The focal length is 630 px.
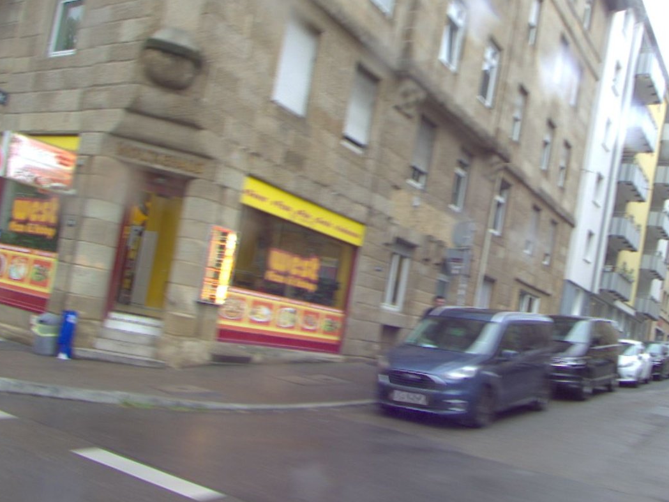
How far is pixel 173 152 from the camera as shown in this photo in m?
11.3

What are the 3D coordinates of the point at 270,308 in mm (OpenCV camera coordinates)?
(-1258, 1126, 12984)

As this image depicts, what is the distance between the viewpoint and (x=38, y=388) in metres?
7.68

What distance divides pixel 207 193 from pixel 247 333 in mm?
2758

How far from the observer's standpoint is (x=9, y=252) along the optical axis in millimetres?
12853

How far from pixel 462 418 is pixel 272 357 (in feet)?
16.3

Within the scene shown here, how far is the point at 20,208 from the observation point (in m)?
12.9

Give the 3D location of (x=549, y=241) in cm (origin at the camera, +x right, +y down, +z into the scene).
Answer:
(889, -43, 2532)

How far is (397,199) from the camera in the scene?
1594cm

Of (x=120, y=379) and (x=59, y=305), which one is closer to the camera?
(x=120, y=379)

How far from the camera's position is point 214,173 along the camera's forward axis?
11.4m

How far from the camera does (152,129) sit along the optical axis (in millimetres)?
11045

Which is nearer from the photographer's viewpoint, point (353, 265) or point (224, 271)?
point (224, 271)

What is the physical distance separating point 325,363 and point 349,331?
1.07 m

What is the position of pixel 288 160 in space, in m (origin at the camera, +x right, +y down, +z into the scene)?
(-0.86, -1.68, 12.77)

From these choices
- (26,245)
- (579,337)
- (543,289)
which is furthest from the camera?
(543,289)

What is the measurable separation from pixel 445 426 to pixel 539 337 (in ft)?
11.1

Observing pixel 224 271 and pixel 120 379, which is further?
pixel 224 271

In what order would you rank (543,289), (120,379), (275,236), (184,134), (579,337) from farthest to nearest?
(543,289) > (275,236) > (579,337) > (184,134) > (120,379)

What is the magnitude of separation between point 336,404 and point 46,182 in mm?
5508

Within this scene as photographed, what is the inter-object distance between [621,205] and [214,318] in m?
28.4

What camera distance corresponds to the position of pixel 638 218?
35.3 meters

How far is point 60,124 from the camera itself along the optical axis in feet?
39.8
